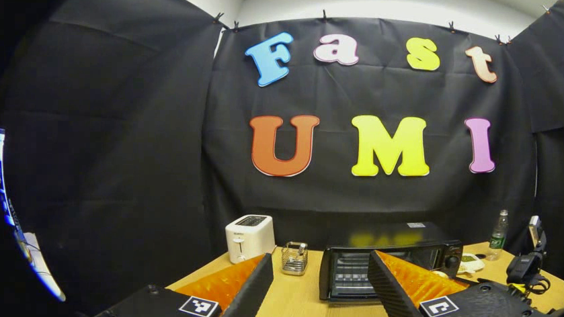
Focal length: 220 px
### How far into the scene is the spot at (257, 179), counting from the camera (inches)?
It's roughly 35.2 in from the lens.

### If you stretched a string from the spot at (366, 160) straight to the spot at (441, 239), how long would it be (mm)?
Roughly 489 mm.

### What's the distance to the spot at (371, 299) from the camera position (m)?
I'd estimate 0.351 m.

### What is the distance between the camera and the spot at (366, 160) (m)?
0.790 m or so.

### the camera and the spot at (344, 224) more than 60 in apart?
Nope

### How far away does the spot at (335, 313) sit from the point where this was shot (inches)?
About 13.7 in.

